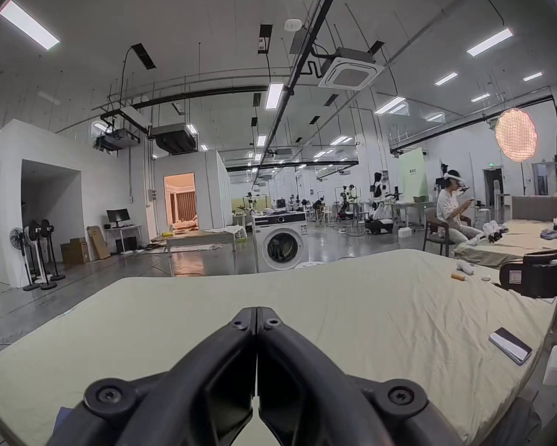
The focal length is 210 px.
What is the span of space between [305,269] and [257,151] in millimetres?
8379

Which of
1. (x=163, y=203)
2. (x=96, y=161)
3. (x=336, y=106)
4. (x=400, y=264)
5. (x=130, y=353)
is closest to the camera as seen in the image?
(x=130, y=353)

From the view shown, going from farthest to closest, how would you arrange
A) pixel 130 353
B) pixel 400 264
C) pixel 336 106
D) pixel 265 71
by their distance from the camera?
pixel 336 106 → pixel 265 71 → pixel 400 264 → pixel 130 353

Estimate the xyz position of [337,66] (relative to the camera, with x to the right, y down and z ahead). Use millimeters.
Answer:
(1128, -2757, 3004)

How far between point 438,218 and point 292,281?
6.870 feet

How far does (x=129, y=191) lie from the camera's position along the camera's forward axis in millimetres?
5641

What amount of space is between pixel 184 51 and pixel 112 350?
21.031ft

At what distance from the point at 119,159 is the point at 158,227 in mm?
2719

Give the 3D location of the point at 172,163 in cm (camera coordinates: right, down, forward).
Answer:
(-371.0, -209.9, 655.4)

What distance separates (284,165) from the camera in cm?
844.5

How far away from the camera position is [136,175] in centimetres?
570.2

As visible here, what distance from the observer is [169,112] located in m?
6.80

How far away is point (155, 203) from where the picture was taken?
21.097 ft

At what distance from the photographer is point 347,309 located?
2.263ft

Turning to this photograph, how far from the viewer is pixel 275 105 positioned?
474.2cm

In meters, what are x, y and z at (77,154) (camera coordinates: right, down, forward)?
(-4.984, -1.732, 3.399)

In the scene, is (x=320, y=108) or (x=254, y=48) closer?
(x=254, y=48)

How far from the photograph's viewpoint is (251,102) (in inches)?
300.74

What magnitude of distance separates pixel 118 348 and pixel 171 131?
6102mm

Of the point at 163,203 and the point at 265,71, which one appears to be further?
the point at 163,203

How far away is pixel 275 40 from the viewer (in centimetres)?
423.4

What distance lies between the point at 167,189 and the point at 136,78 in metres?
4.11
